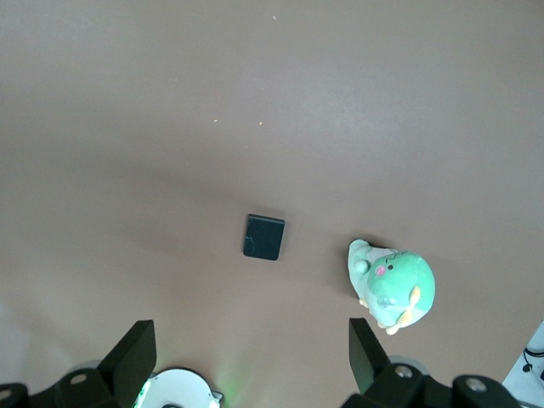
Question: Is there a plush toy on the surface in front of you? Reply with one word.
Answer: Yes

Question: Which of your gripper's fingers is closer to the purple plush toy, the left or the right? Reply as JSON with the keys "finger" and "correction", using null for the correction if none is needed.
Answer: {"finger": "right", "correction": "The plush toy is green, not purple."}

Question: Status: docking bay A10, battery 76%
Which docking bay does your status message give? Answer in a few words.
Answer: Docking bay A10

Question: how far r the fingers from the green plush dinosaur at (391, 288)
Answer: 385 millimeters

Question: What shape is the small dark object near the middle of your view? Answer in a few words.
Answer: Roughly square, with rounded corners

